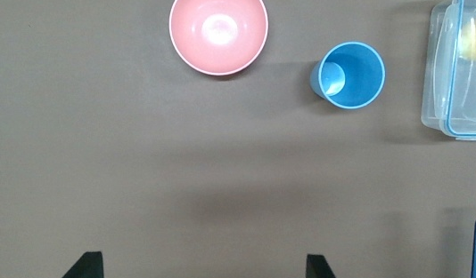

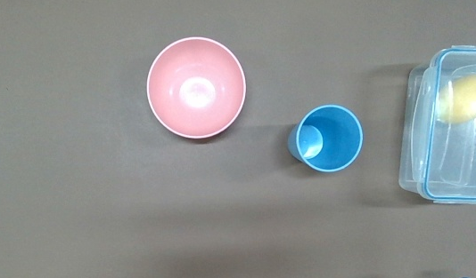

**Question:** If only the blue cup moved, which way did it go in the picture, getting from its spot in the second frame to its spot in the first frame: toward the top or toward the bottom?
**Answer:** Toward the top

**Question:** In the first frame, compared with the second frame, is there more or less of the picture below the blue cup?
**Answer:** More

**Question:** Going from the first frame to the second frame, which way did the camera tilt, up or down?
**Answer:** Up

